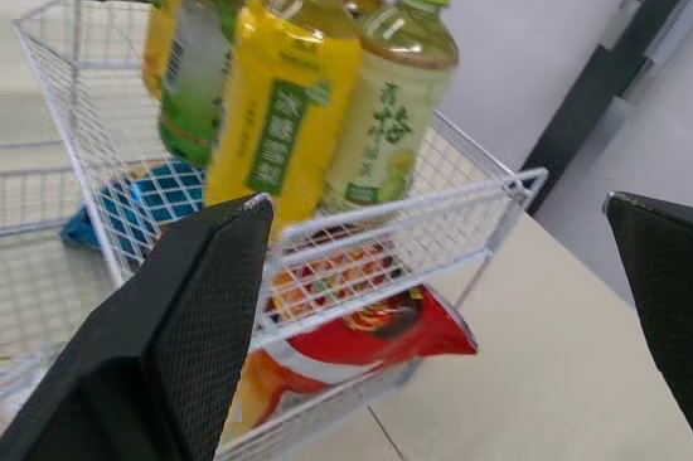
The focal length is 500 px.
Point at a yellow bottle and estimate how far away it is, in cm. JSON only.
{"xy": [284, 110], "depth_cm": 23.1}
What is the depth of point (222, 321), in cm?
7.5
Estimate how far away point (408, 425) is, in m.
0.40
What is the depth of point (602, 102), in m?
0.74
